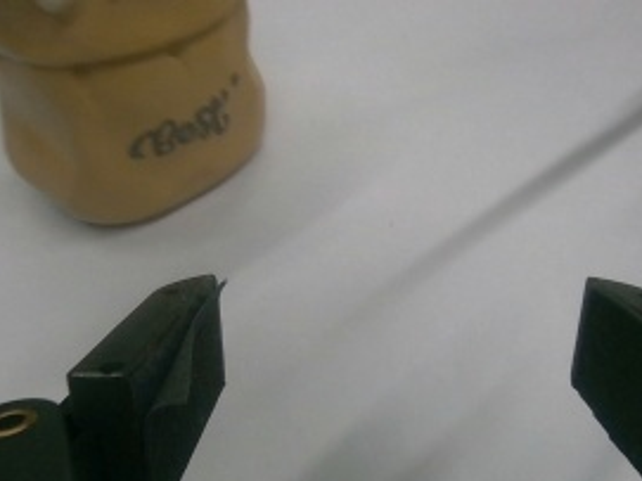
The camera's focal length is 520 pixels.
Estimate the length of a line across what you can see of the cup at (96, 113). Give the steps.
Physical span ~ 7.8 cm
Opposite edges: (1, 113), (264, 113)
Apparent span = 264 - 1 = 263 px
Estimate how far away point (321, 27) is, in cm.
24.2
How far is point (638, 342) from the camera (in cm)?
8.0
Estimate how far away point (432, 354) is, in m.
0.153
